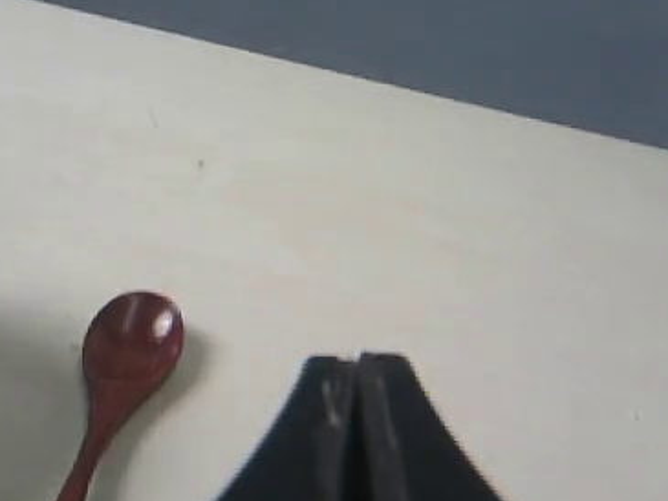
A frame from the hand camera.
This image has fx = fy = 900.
(1) Could you figure out which of the spot at [551, 218] and the spot at [476, 428] is farther away? Tell me briefly.
Solution: The spot at [551, 218].
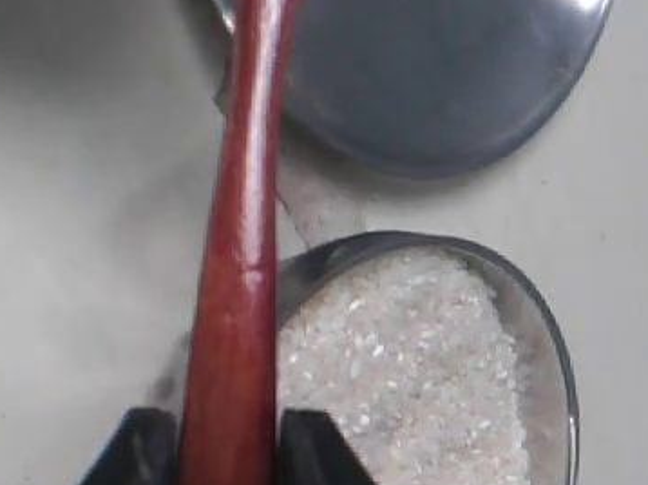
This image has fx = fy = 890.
(2) Could you figure out which of the spot at [55, 160] and the spot at [420, 464] is farther away? Tell me briefly.
Solution: The spot at [420, 464].
